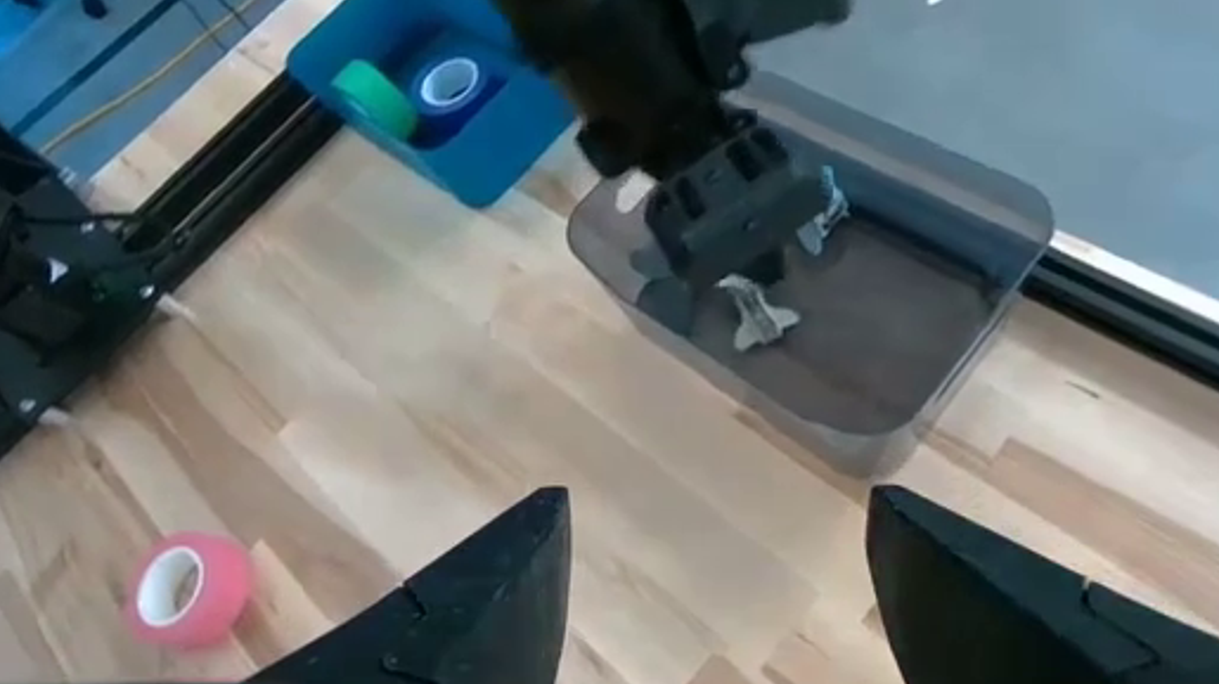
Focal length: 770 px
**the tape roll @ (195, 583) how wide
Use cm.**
6.2

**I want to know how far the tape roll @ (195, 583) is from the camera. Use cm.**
44.7

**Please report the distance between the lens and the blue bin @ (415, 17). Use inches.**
23.2

